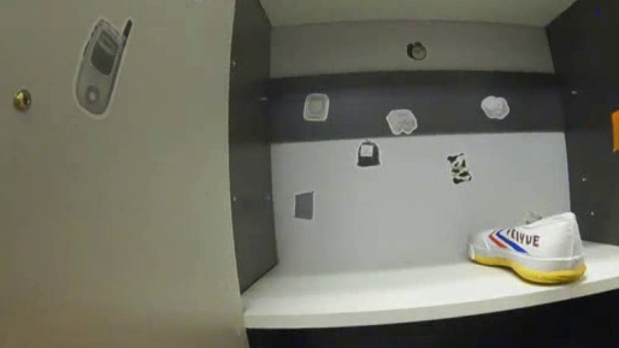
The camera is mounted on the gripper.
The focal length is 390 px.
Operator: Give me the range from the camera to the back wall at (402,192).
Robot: 0.569 meters
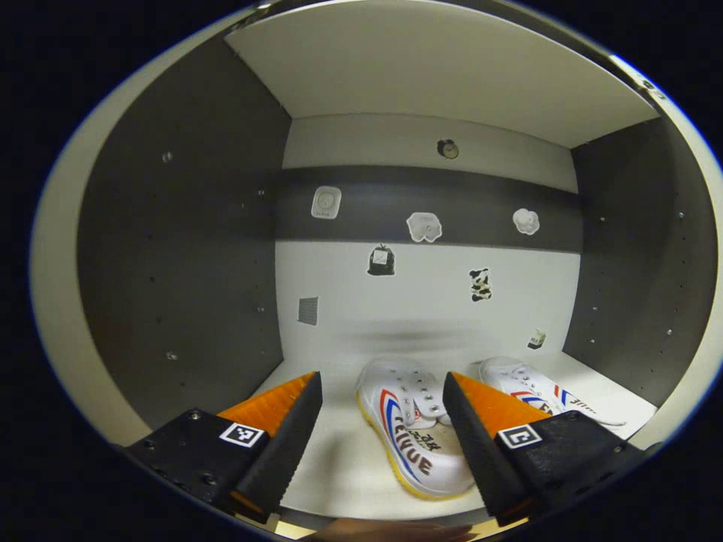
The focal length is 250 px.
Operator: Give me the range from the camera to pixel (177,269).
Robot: 0.140 meters
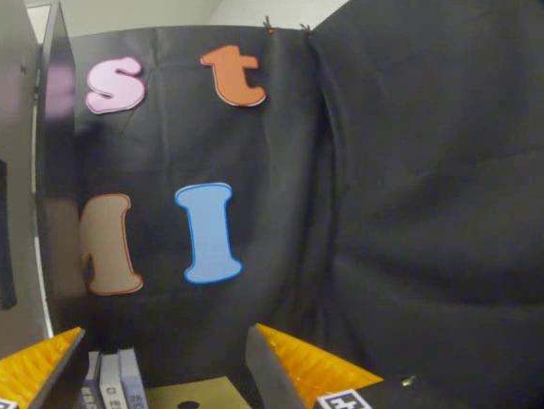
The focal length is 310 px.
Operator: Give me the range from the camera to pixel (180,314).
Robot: 0.809 meters
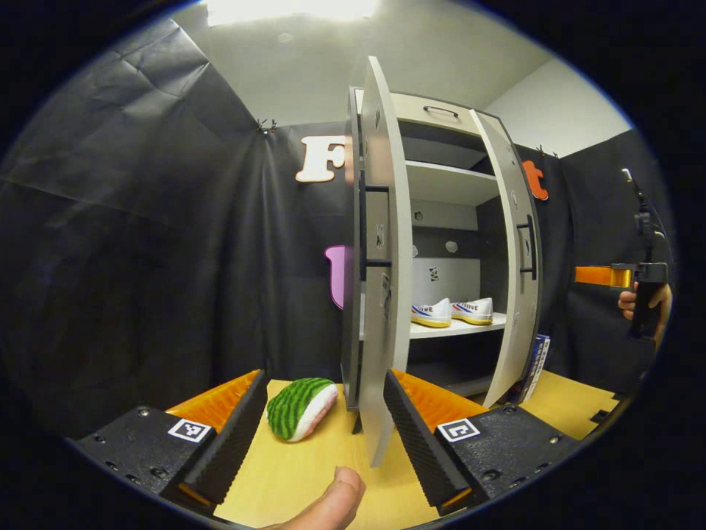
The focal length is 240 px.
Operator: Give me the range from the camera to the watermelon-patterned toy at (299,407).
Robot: 0.430 meters
